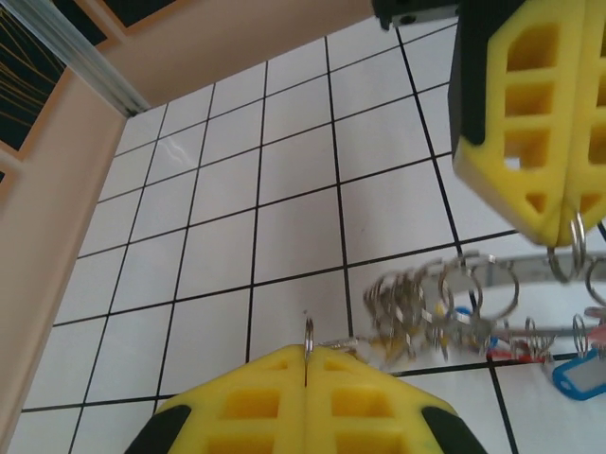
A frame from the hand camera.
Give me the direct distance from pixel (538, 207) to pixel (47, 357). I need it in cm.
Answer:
54.2
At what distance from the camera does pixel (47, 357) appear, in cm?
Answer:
45.5
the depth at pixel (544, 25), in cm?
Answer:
8.6
